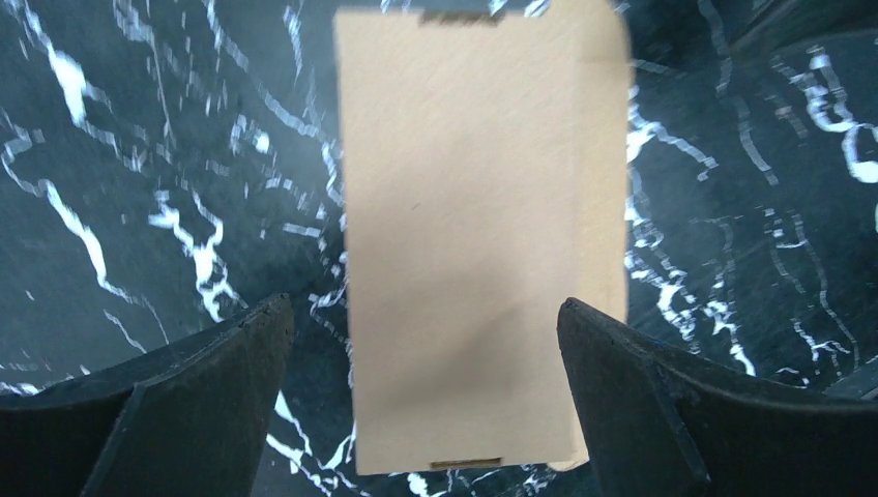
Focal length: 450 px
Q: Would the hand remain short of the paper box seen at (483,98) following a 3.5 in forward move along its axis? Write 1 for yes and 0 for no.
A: 0
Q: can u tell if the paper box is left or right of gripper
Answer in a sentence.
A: To bring the tool in line with the paper box, nudge it right.
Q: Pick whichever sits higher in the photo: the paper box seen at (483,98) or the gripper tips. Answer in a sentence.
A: In the photo, the paper box seen at (483,98) appears higher than the gripper tips.
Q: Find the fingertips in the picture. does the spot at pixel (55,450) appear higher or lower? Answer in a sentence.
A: In the picture, the spot at pixel (55,450) appears lower than the fingertips.
